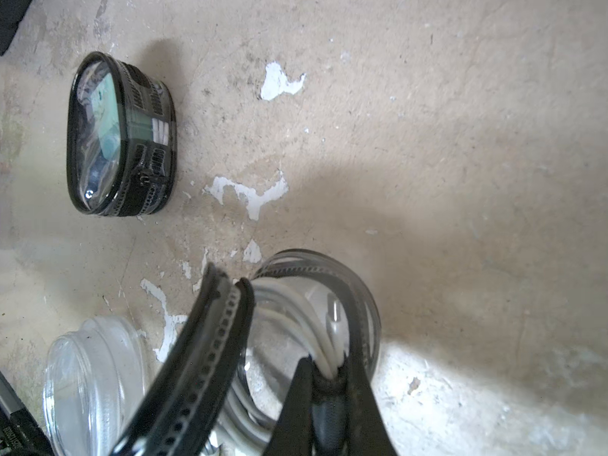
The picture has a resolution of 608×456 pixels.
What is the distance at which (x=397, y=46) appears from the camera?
12.0 centimetres

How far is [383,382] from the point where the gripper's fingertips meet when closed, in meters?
0.048

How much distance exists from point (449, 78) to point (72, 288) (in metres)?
0.372

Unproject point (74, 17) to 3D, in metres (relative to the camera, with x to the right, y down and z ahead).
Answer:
(-0.231, -0.199, 0.279)

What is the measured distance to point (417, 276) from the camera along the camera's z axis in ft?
0.380

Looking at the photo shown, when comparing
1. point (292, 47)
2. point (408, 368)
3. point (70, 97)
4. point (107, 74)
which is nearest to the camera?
point (408, 368)

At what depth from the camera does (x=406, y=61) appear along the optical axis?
118 millimetres

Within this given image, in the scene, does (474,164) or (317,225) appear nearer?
(474,164)

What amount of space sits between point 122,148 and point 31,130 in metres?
0.270

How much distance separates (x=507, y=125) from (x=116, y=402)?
287mm

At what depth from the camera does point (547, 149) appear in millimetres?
92

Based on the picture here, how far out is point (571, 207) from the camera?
0.088 metres

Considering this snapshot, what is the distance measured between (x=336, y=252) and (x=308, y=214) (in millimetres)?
26

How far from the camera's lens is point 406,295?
0.389 feet

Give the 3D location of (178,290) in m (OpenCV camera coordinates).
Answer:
(-0.094, 0.044, 0.202)

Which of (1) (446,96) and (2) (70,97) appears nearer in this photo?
(1) (446,96)

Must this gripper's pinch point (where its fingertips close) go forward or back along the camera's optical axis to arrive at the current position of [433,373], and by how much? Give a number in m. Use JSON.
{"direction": "forward", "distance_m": 0.018}

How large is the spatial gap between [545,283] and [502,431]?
60 millimetres

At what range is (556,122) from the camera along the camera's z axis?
0.090 metres

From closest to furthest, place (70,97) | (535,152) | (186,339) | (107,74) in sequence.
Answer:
(186,339) → (535,152) → (107,74) → (70,97)

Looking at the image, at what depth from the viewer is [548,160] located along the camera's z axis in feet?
0.301

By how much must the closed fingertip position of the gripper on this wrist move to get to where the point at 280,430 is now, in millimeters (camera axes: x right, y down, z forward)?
(-14, -4, -32)

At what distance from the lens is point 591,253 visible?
0.280 feet

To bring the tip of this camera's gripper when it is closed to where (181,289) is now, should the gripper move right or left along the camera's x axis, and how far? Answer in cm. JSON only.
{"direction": "left", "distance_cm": 9.9}

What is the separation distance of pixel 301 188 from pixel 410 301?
0.080 metres

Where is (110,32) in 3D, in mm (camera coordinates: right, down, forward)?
(-174, -165, 247)
